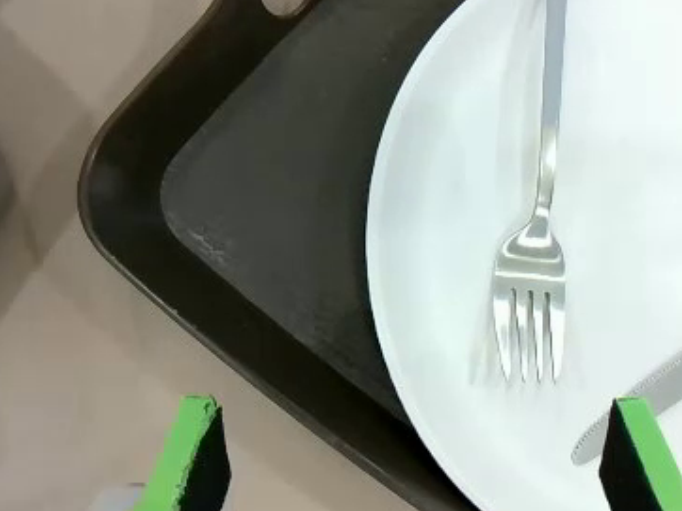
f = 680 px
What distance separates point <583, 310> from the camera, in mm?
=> 239 mm
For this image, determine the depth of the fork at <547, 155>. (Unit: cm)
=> 23.7 cm
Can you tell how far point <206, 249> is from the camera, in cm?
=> 24.0 cm
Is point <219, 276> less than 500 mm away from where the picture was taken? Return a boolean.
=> true
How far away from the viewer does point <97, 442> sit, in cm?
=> 23.2 cm
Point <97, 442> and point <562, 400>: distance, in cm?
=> 16.9 cm
